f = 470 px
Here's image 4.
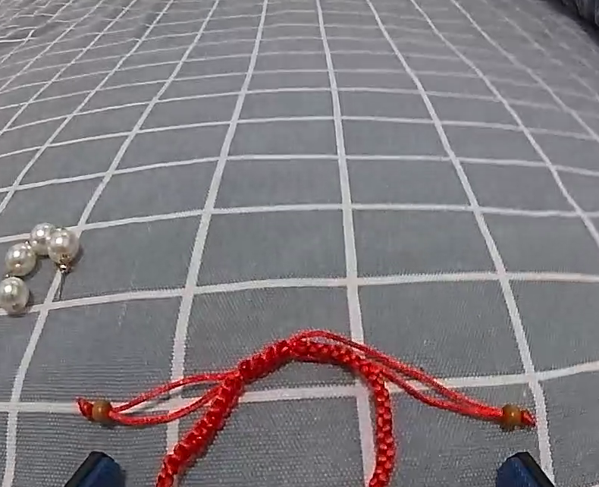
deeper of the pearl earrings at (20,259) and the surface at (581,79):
the surface at (581,79)
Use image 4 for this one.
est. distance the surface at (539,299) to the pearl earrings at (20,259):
175 mm
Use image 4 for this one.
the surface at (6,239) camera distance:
162 mm
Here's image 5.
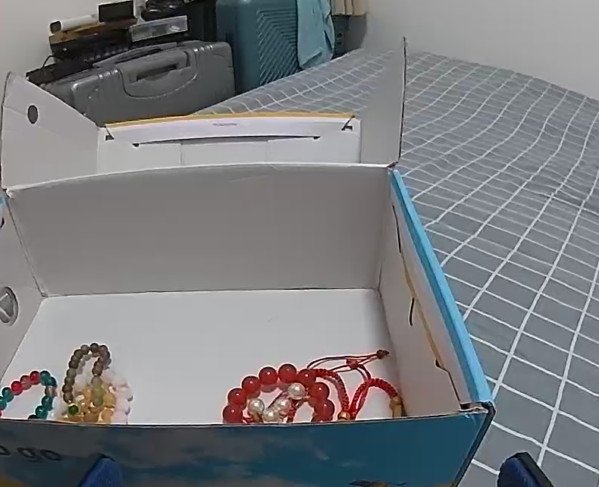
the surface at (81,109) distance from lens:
810 mm
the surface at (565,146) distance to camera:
847 mm
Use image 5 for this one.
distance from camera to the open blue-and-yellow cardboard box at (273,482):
192 mm
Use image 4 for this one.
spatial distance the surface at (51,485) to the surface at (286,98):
209 mm
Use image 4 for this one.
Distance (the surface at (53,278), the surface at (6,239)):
40 mm
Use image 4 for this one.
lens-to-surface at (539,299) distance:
136 mm
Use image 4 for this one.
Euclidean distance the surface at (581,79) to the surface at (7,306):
402 mm
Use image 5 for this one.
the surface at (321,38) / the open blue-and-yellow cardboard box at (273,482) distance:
1290 mm
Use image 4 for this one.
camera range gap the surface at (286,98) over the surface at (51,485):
148 mm
